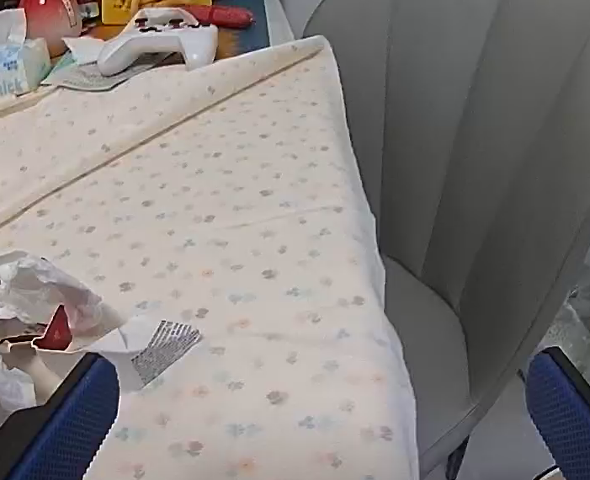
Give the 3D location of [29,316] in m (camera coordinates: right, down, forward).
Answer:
(-0.135, 0.040, 0.237)

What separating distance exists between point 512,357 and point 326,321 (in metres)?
0.322

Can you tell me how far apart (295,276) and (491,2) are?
446 millimetres

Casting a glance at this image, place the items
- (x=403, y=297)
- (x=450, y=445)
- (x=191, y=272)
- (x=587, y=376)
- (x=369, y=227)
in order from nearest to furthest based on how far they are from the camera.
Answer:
1. (x=191, y=272)
2. (x=369, y=227)
3. (x=450, y=445)
4. (x=403, y=297)
5. (x=587, y=376)

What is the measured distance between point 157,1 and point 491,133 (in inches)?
22.24

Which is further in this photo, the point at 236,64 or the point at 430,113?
the point at 430,113

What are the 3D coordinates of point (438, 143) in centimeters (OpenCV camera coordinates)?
(18.1, -12.1, 63.2)

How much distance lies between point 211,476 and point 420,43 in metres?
0.569

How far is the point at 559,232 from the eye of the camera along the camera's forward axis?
1.415ft

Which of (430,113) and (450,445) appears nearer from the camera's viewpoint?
(450,445)

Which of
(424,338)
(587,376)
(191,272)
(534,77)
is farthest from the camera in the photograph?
(587,376)

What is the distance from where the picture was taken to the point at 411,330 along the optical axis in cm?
64.3

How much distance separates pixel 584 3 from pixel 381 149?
0.344 meters

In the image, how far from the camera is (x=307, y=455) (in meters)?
0.220

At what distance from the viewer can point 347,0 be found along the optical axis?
2.109 ft

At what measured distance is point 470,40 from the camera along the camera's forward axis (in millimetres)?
567

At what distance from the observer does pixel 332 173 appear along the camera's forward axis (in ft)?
1.309

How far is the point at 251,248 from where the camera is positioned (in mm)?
332

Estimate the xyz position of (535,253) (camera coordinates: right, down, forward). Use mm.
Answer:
(236, 15, 471)

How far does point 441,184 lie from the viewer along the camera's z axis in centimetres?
64.8

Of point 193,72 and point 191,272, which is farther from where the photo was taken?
point 193,72

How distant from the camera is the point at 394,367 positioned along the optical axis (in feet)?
0.869

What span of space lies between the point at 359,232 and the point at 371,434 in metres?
0.153
